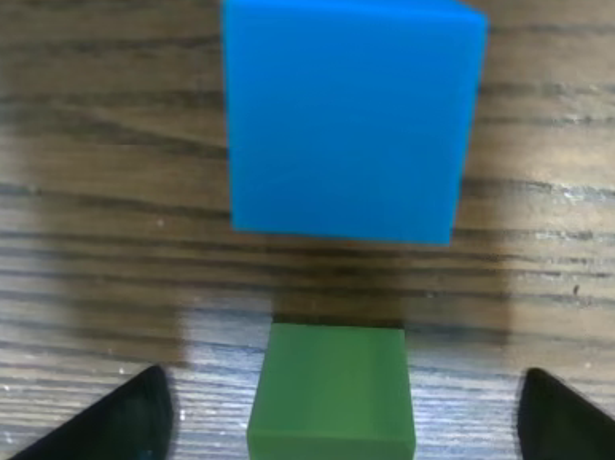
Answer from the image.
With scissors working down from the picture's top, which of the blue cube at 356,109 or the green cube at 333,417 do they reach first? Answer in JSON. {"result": "the blue cube"}
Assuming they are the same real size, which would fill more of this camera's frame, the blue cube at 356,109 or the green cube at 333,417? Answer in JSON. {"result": "the blue cube"}
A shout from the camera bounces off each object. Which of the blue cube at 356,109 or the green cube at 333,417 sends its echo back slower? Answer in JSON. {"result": "the green cube"}
